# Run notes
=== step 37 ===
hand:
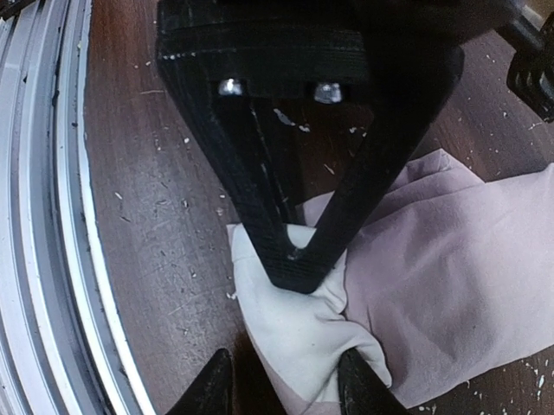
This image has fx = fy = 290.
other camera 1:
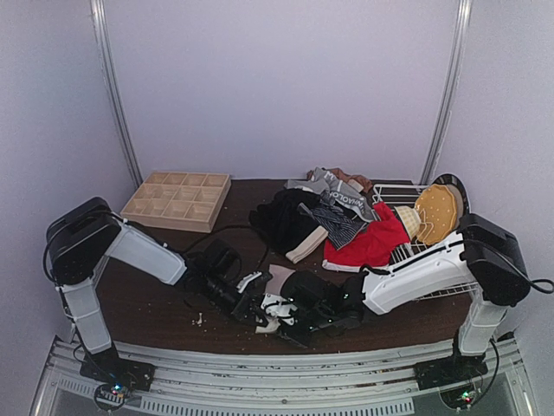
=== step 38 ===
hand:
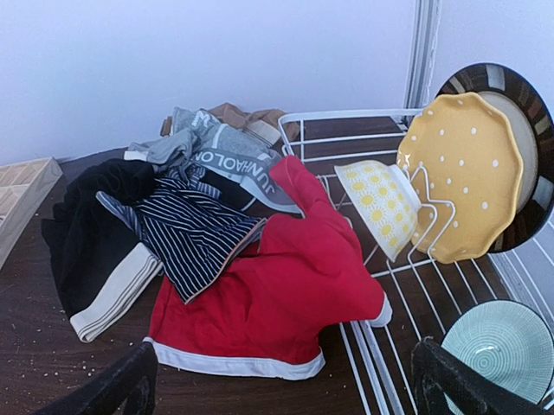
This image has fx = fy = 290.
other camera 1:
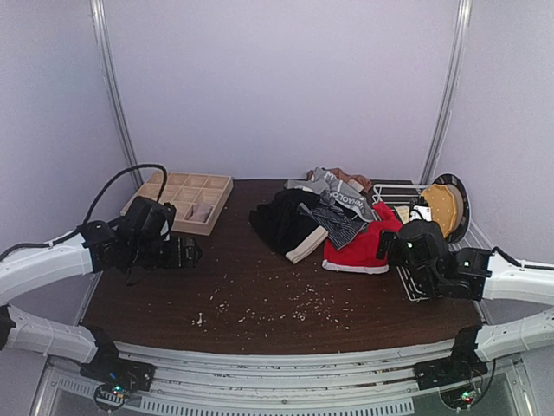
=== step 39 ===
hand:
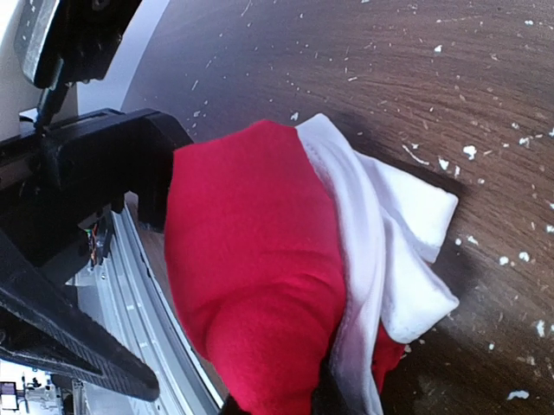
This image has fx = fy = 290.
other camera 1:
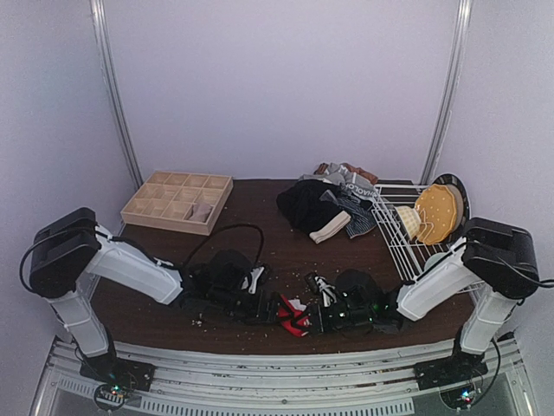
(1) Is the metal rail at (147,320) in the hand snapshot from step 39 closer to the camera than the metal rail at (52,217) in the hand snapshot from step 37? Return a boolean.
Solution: false
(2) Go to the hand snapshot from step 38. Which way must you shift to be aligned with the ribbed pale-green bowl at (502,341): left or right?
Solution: right
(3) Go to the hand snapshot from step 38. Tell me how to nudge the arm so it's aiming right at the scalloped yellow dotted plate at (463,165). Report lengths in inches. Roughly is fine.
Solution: 8 right and 1 up
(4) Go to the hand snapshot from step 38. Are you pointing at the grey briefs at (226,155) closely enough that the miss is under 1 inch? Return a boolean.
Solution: false
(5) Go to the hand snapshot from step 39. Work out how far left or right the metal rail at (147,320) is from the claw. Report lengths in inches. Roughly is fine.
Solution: 5 left
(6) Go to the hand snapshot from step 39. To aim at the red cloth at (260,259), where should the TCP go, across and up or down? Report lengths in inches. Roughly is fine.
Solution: 0 left and 2 up
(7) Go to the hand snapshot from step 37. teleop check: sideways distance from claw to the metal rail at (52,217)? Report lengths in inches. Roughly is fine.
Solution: 5 left
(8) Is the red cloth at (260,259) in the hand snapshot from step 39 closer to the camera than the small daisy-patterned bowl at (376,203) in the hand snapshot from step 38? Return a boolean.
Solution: true
